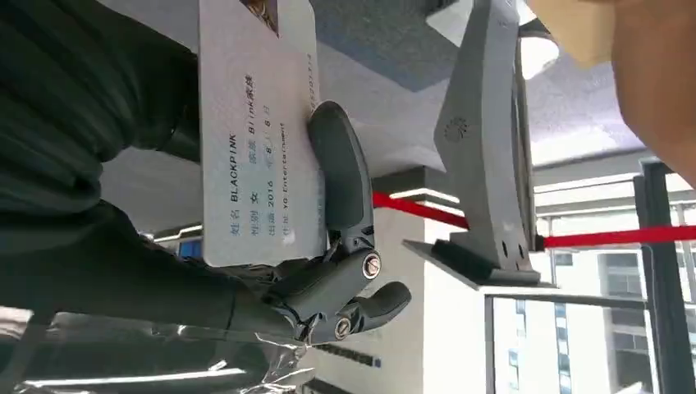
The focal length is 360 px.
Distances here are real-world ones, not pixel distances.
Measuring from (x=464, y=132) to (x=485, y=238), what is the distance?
36.5cm

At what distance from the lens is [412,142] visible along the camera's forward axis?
2787mm

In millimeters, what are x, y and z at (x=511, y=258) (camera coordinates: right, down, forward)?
(499, 181, 1083)

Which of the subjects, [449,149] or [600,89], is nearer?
[449,149]

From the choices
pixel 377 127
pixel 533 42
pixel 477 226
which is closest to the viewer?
pixel 477 226

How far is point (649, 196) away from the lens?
2750 mm

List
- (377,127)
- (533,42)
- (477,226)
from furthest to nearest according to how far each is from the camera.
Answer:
(377,127)
(533,42)
(477,226)

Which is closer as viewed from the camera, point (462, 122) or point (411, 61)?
point (462, 122)

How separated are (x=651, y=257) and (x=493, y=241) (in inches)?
87.99

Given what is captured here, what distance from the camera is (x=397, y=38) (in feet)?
5.09

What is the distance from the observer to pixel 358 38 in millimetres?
1578

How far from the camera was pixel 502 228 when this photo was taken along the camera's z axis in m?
1.11

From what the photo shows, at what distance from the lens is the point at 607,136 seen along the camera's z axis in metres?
2.50

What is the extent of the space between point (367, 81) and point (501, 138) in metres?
0.93

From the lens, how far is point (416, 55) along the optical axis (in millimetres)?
1666

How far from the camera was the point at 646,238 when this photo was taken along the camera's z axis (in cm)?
112.7

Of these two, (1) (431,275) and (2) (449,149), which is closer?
(2) (449,149)

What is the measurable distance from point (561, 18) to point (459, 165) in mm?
848

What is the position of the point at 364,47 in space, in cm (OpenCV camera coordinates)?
(7.4, -70.2, 162.8)

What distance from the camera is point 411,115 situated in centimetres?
230.5

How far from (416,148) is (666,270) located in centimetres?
192.8

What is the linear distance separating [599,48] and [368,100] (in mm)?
1790

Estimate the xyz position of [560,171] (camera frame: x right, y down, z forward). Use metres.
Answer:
(1.887, -0.249, 3.137)
